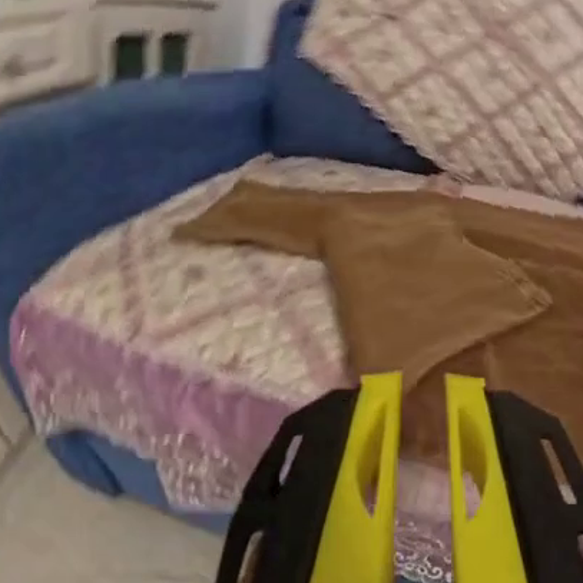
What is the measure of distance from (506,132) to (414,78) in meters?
0.341

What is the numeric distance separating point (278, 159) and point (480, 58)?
2.494ft

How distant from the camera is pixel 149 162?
1078 millimetres

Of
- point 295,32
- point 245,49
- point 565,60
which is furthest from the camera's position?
point 245,49

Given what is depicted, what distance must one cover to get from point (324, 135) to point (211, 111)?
1.313 feet

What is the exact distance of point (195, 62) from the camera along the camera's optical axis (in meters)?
1.914

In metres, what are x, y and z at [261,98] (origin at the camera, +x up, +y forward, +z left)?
(0.698, 1.444, 0.142)

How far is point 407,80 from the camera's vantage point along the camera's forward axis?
3.971ft

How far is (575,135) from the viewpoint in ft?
3.301

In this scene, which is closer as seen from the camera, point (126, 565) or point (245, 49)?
point (126, 565)

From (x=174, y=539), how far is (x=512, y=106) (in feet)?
5.565

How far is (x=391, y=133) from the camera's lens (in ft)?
4.214

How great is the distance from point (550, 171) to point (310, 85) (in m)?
0.850

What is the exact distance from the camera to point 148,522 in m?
1.172

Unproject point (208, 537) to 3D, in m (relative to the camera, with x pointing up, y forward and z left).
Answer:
(-0.721, 1.108, 0.301)

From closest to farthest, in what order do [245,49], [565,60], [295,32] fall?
[565,60] < [295,32] < [245,49]

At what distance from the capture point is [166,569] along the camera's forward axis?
1.035 m

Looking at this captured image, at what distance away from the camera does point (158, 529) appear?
1.150 meters

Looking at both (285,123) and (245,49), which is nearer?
(285,123)

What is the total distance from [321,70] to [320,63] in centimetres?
2.7

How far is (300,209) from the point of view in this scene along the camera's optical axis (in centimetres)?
99.3

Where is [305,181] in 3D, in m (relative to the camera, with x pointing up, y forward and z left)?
(0.331, 1.230, -0.032)
